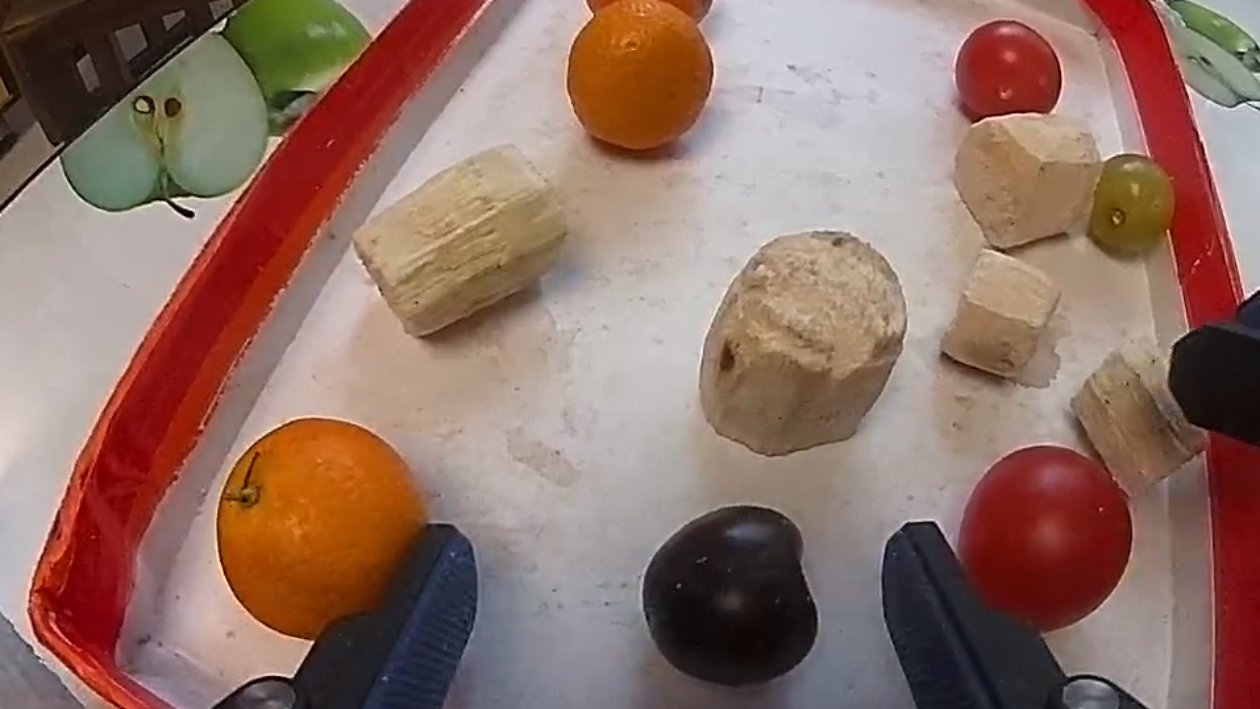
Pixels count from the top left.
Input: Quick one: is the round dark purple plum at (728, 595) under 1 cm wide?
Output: No.
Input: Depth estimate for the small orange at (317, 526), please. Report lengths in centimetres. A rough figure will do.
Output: Approximately 11 cm.
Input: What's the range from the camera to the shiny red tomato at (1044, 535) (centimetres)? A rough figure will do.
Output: About 12 cm from the camera.
